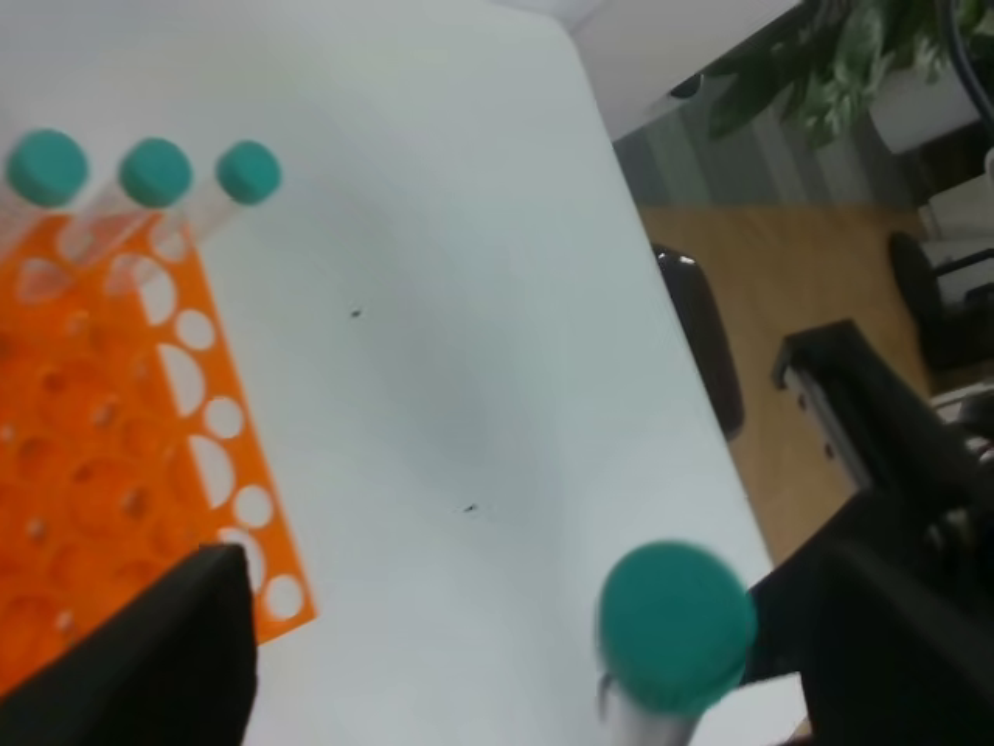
Query: Horizontal alignment with the teal cap seen at <36, 170> requires moving which way, left or right?
Result: left
Query: how far forward along the gripper's pointing direction is the teal cap seen at <36, 170> relative to the finger tips
Result: 14.0 cm
Query: In camera terms, does the TCP go up or down to point at the teal cap seen at <36, 170>?
Result: up
